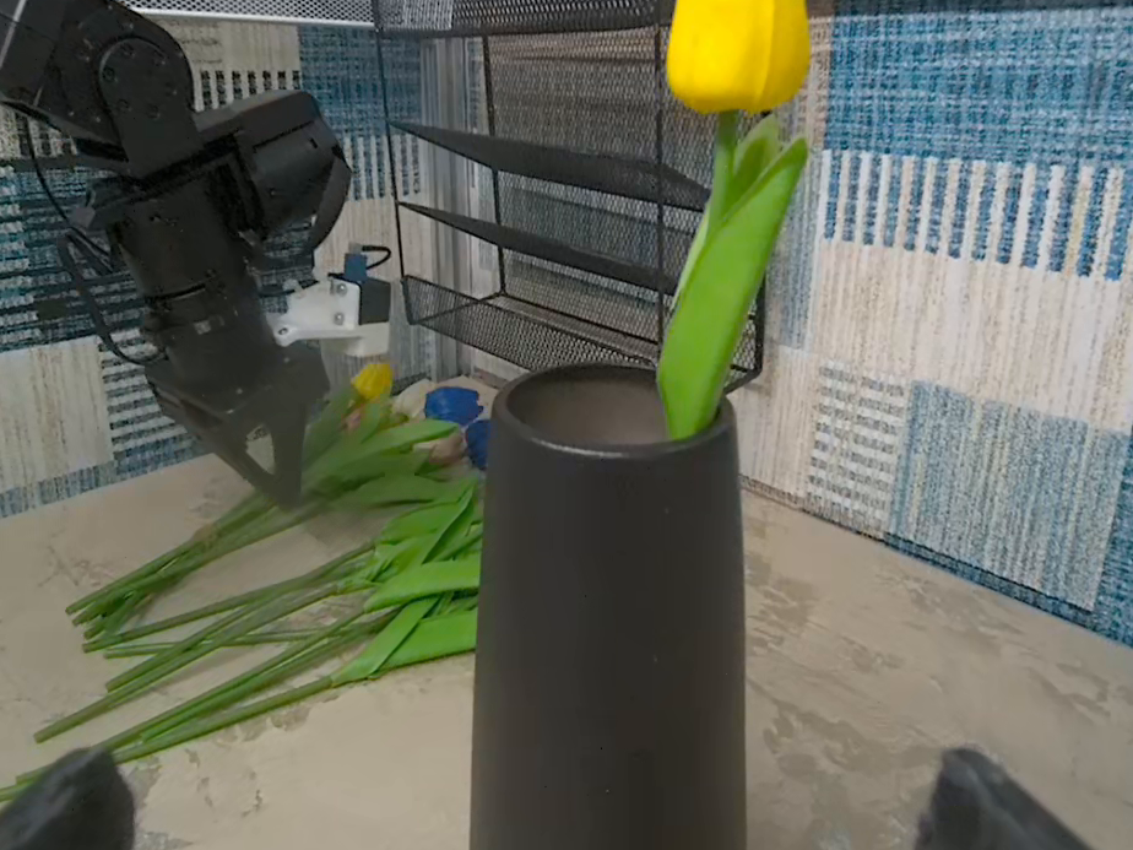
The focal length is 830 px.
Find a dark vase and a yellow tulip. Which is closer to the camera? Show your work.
Dark vase: at (602, 692), depth ≈ 22.2 cm
Yellow tulip: at (737, 11), depth ≈ 18.1 cm
Comparison: 18.1 < 22.2
Answer: yellow tulip
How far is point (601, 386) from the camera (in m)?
0.271
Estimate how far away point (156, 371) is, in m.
0.476
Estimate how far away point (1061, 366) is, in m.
0.517
